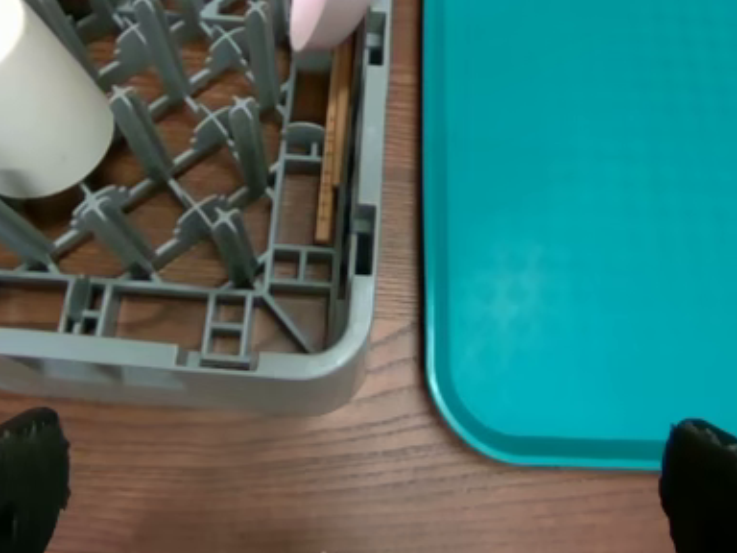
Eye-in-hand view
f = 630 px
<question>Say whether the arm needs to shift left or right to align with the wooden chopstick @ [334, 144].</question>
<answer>left</answer>
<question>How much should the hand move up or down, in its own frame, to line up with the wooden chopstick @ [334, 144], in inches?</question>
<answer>1.5 inches down</answer>
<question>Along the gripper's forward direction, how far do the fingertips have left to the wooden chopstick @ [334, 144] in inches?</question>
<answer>9.7 inches</answer>
